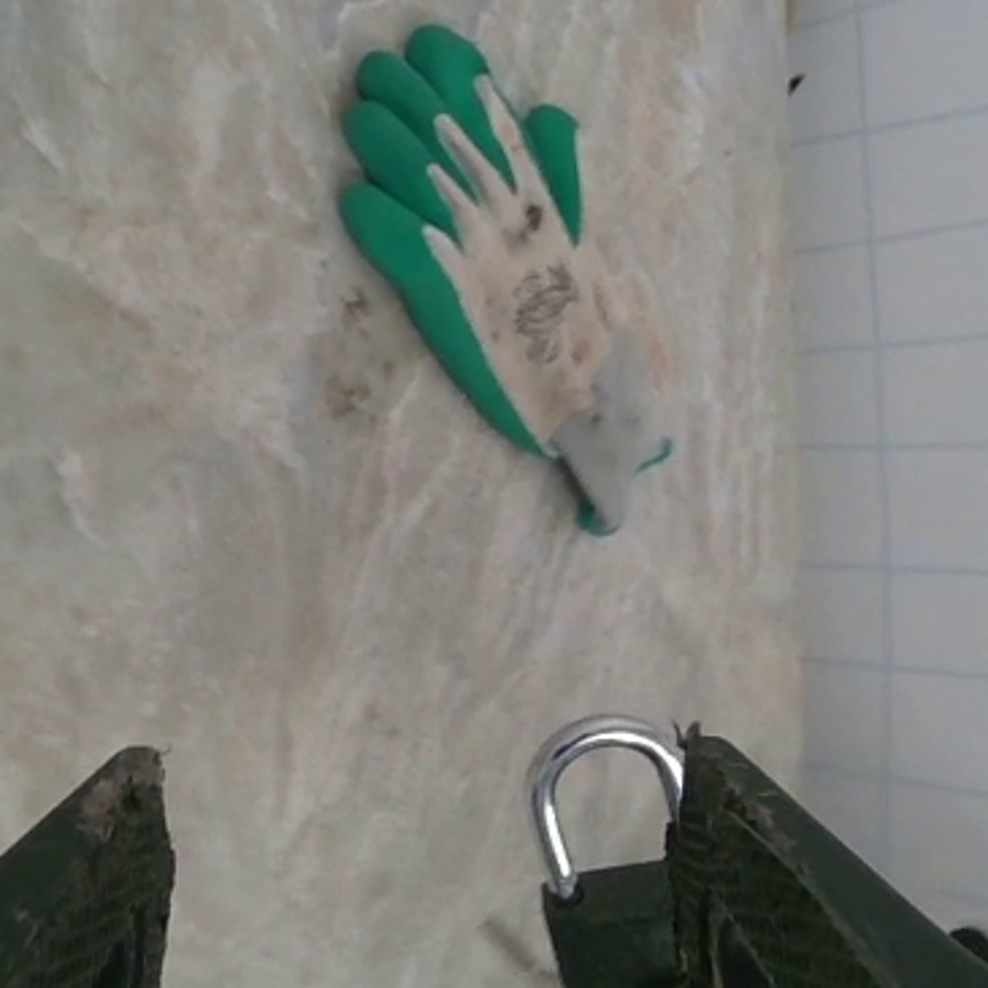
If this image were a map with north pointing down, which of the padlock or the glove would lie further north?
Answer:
the padlock
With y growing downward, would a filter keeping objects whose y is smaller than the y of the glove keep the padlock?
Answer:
no
